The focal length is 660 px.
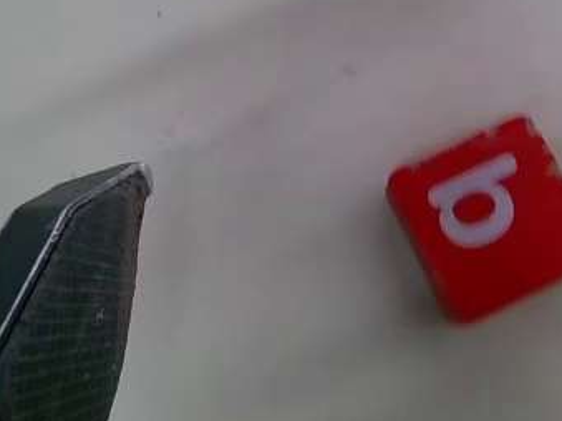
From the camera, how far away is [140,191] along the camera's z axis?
101 millimetres

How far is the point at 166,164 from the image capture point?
0.436 ft

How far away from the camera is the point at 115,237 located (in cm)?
9.0

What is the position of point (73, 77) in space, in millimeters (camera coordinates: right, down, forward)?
(-44, -29, 140)

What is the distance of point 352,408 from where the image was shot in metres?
0.118

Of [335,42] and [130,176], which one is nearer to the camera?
[130,176]

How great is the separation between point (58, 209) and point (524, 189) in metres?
0.082

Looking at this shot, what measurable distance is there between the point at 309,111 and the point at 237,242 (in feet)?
0.101

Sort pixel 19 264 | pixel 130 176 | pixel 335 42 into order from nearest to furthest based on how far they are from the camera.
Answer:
1. pixel 19 264
2. pixel 130 176
3. pixel 335 42

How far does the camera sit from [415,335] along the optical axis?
0.121m

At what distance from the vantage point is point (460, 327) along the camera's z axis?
4.72 inches

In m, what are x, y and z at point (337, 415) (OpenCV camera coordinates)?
(0.010, 0.035, 0.117)

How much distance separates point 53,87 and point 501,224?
96mm

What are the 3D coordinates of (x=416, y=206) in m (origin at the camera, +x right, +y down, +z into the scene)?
(0.026, -0.001, 0.121)

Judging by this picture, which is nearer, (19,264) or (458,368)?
(19,264)

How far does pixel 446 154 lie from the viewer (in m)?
0.123

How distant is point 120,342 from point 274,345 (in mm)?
36

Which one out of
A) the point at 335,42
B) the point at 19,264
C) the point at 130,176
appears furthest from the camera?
the point at 335,42

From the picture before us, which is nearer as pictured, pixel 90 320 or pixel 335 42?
pixel 90 320

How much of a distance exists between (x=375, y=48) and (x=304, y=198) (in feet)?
0.121

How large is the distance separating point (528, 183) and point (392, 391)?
4.5 centimetres

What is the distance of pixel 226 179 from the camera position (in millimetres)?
131

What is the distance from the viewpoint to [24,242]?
72 mm
